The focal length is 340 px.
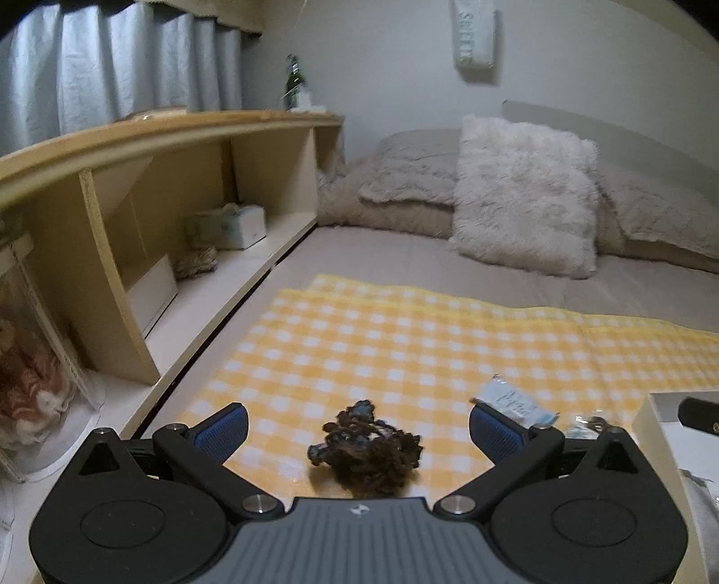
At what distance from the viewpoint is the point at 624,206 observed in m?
0.705

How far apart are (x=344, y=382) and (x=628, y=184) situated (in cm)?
105.2

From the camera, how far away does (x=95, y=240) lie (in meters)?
0.229

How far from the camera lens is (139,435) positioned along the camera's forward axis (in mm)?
304

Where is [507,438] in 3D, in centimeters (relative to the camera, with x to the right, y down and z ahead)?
(5.1, 3.9, 10.4)

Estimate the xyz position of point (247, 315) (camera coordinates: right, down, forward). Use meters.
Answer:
(-0.174, -0.019, 0.500)

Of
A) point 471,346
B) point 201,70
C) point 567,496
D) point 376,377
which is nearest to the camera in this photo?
point 567,496

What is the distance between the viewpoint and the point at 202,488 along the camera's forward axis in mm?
66

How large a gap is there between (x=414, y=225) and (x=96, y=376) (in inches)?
30.06

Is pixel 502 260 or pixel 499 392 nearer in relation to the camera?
pixel 499 392

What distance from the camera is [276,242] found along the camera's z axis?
0.700 metres

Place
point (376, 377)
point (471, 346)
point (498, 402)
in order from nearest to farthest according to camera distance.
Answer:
1. point (498, 402)
2. point (376, 377)
3. point (471, 346)

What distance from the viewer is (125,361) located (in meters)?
0.317

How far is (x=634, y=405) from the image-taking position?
33.4cm

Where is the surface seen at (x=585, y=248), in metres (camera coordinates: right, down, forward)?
(0.513, -0.180, 0.620)

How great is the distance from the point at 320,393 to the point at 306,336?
0.360 feet

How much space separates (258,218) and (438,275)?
0.411 metres

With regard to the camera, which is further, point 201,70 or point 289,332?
point 201,70

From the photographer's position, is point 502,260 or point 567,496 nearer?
point 567,496

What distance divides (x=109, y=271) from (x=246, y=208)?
0.465 metres

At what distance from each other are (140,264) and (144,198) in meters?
0.191

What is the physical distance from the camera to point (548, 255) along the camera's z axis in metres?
0.633

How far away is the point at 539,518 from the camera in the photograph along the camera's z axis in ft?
0.166
